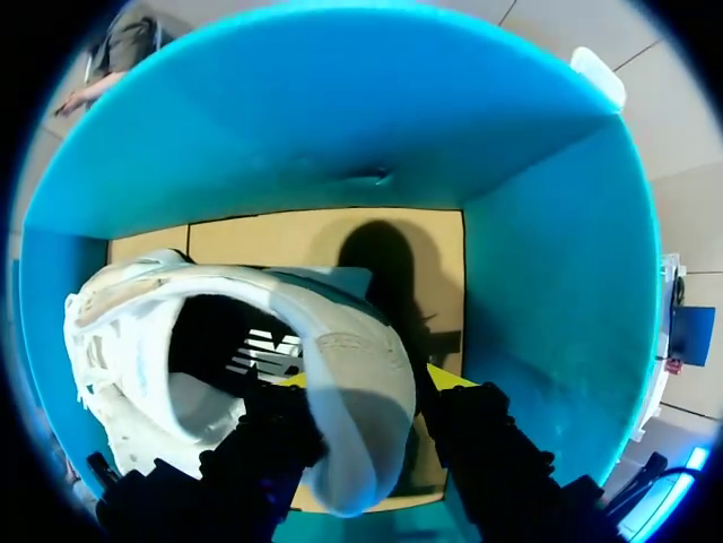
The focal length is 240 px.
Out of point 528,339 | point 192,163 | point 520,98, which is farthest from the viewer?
point 528,339

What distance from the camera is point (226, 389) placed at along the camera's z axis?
108 millimetres

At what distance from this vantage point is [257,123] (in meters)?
0.057

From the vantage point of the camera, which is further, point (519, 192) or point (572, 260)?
point (519, 192)

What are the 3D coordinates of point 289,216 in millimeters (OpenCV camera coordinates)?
(-60, -42, 151)

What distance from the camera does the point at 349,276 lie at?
0.497ft

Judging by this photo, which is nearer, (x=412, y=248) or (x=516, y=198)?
(x=516, y=198)

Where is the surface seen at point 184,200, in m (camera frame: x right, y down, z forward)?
(-0.113, -0.045, 0.100)

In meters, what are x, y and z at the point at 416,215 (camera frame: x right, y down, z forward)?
(0.027, -0.044, 0.160)

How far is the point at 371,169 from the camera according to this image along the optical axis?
0.330 ft

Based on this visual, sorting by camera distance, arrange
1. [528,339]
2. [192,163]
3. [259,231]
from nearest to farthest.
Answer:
1. [192,163]
2. [528,339]
3. [259,231]

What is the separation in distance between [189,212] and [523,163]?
19.6 cm

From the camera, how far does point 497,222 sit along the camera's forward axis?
0.121 metres

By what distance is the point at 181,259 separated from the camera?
5.45 inches

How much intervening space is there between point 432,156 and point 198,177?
0.350 ft

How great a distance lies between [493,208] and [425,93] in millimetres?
92

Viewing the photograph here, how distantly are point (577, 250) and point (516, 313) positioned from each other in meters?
0.051

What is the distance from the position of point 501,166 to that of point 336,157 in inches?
2.94

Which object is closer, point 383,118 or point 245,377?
point 383,118

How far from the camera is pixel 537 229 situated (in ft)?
0.292

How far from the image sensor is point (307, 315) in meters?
0.064

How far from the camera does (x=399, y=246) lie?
0.159 m

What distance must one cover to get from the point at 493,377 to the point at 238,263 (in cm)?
18.4
